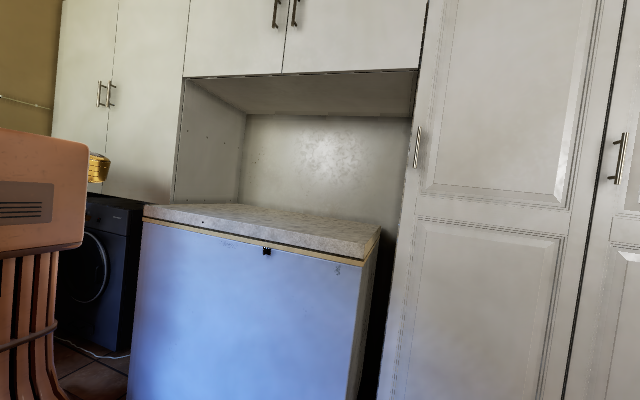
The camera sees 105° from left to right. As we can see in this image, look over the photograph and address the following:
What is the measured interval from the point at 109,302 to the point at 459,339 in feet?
5.61

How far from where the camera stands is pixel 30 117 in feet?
4.53

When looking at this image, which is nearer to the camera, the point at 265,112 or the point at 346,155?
the point at 346,155

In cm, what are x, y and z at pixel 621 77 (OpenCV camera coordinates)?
(82.3, -33.4, 67.2)

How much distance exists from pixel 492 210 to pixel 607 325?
0.42m

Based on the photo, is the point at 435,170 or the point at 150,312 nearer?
the point at 435,170

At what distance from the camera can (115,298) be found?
1344 mm

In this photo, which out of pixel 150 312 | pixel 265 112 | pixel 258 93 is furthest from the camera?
pixel 265 112

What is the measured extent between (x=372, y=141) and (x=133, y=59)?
4.296 feet

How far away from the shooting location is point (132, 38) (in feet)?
4.13

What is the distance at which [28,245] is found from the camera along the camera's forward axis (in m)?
0.71

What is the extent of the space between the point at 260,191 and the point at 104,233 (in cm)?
88.1

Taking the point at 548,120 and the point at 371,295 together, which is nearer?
the point at 548,120

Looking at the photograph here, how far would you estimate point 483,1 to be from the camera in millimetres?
776

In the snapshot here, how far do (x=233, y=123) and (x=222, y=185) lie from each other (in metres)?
0.39

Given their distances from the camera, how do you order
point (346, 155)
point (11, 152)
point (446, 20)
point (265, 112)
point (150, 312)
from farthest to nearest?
point (265, 112) > point (346, 155) > point (150, 312) > point (446, 20) > point (11, 152)

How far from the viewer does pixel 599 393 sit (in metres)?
0.69

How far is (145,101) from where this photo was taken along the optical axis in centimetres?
122.8

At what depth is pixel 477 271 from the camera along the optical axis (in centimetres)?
77.7

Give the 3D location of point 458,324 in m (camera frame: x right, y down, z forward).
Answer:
(0.446, 0.401, 0.792)

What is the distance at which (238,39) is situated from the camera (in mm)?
1059

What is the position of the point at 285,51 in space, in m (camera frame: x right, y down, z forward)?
(-0.139, -0.596, 0.989)

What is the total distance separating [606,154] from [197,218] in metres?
1.30
